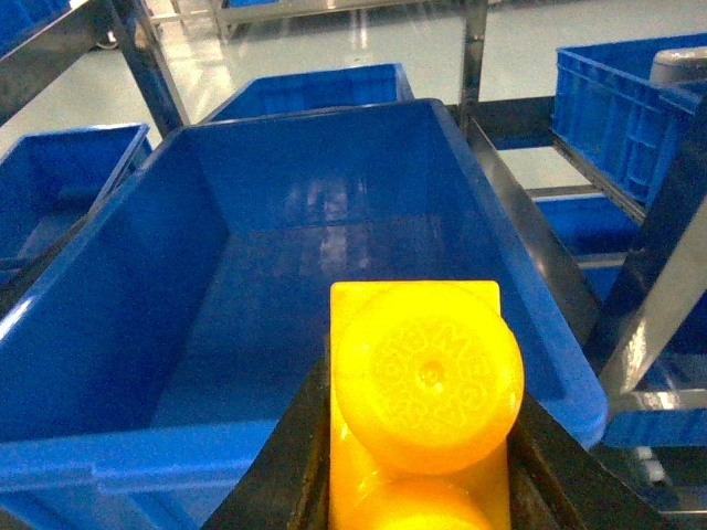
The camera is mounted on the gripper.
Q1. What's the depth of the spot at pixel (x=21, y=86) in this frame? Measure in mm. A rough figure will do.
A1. 613

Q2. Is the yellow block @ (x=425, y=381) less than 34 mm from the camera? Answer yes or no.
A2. No

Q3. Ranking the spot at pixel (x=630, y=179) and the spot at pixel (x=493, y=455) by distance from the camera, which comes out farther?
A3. spot at pixel (x=630, y=179)

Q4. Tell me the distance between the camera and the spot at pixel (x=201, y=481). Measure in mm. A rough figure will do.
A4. 198

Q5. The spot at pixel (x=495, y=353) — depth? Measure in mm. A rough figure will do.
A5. 66

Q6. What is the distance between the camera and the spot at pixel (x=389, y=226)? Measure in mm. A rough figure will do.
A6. 647

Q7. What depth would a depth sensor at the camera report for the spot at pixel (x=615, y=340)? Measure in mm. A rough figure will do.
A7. 353

